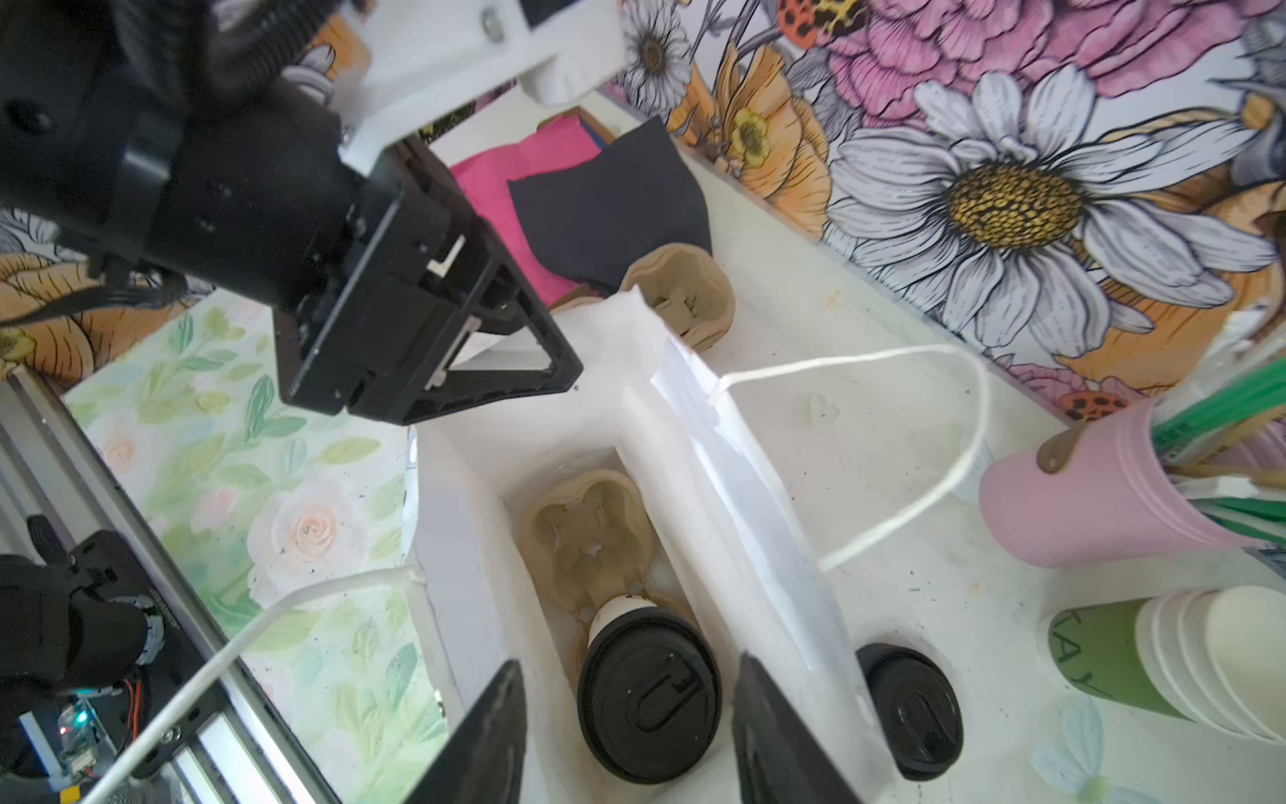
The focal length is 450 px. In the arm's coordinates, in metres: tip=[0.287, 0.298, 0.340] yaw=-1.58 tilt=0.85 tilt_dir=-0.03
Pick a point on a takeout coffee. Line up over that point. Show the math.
Takeout coffee: pixel (651, 697)
Spot straight below the gripper: (618, 643)
Gap right in the image ≈ 0.019 m
Gap up in the image ≈ -0.027 m
Image right, in the arm's axes = (cos(yaw), sin(yaw)) = (cos(-1.58), sin(-1.58)) = (-0.009, -1.000)
Image up, in the arm's axes = (-sin(yaw), cos(yaw)) = (1.000, -0.009)
Move = gap right · image right + gap up · image up = 0.019 · (-0.009, -1.000) + (-0.027) · (1.000, -0.009) = (-0.027, -0.019) m
Target = tip + move = (0.287, 0.298) + (-0.027, -0.019) = (0.260, 0.279) m
Length of the move = √((-0.027)² + (-0.019)²) = 0.033 m
Lined up to begin with (within 0.02 m)? 0.033 ≥ 0.02, so no
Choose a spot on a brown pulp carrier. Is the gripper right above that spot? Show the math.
Brown pulp carrier: pixel (584, 529)
Spot straight below the gripper: (618, 643)
Gap right in the image ≈ -0.030 m
Gap up in the image ≈ 0.084 m
Image right, in the arm's axes = (cos(yaw), sin(yaw)) = (cos(-1.58), sin(-1.58)) = (-0.009, -1.000)
Image up, in the arm's axes = (-sin(yaw), cos(yaw)) = (1.000, -0.009)
Move = gap right · image right + gap up · image up = -0.030 · (-0.009, -1.000) + 0.084 · (1.000, -0.009) = (0.084, 0.029) m
Target = tip + move = (0.287, 0.298) + (0.084, 0.029) = (0.371, 0.327) m
Length of the move = √(0.084² + 0.029²) = 0.089 m
Lined up (within 0.02 m)? 0.089 ≥ 0.02, so no
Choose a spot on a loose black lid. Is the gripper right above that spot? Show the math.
Loose black lid: pixel (910, 711)
Spot straight below the gripper: (618, 643)
Gap right in the image ≈ 0.232 m
Gap up in the image ≈ -0.053 m
Image right, in the arm's axes = (cos(yaw), sin(yaw)) = (cos(-1.58), sin(-1.58)) = (-0.009, -1.000)
Image up, in the arm's axes = (-sin(yaw), cos(yaw)) = (1.000, -0.009)
Move = gap right · image right + gap up · image up = 0.232 · (-0.009, -1.000) + (-0.053) · (1.000, -0.009) = (-0.055, -0.232) m
Target = tip + move = (0.287, 0.298) + (-0.055, -0.232) = (0.232, 0.066) m
Length of the move = √((-0.055)² + (-0.232)²) = 0.238 m
Lined up (within 0.02 m)? 0.238 ≥ 0.02, so no
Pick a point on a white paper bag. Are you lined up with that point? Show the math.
White paper bag: pixel (732, 472)
Spot straight below the gripper: (618, 643)
Gap right in the image ≈ 0.050 m
Gap up in the image ≈ 0.068 m
Image right, in the arm's axes = (cos(yaw), sin(yaw)) = (cos(-1.58), sin(-1.58)) = (-0.009, -1.000)
Image up, in the arm's axes = (-sin(yaw), cos(yaw)) = (1.000, -0.009)
Move = gap right · image right + gap up · image up = 0.050 · (-0.009, -1.000) + 0.068 · (1.000, -0.009) = (0.068, -0.051) m
Target = tip + move = (0.287, 0.298) + (0.068, -0.051) = (0.355, 0.247) m
Length of the move = √(0.068² + (-0.051)²) = 0.085 m
Lined up (within 0.02 m)? 0.085 ≥ 0.02, so no
